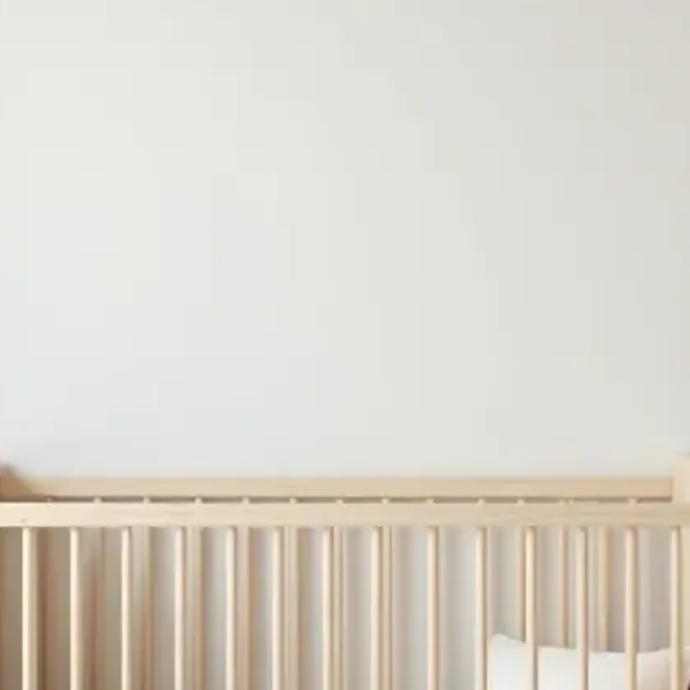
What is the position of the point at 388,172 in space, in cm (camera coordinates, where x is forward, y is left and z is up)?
(345, -7, 29)

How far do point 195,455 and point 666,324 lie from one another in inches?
32.0

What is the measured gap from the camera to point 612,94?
11.3ft

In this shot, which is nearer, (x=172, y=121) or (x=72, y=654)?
(x=72, y=654)

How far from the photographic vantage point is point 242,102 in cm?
345

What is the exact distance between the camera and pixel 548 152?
3442 mm

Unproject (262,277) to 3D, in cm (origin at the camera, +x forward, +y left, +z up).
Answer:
(345, 14, 11)

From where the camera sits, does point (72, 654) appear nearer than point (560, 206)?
Yes

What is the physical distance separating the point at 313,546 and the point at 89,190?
2.31 feet

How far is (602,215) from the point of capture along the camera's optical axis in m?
3.44

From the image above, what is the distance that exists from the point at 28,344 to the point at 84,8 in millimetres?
567

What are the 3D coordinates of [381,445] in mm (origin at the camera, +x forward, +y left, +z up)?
(3432, -61, -168)

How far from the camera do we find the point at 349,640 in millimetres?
3391

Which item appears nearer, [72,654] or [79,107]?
[72,654]

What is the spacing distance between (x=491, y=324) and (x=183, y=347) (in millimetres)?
514

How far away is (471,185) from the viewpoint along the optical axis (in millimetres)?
3443

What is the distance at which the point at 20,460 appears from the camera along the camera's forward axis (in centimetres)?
345

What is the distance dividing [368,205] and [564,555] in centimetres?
66

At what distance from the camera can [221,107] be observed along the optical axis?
346 cm

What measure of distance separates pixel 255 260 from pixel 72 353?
344 millimetres

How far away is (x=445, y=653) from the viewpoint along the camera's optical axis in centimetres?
342
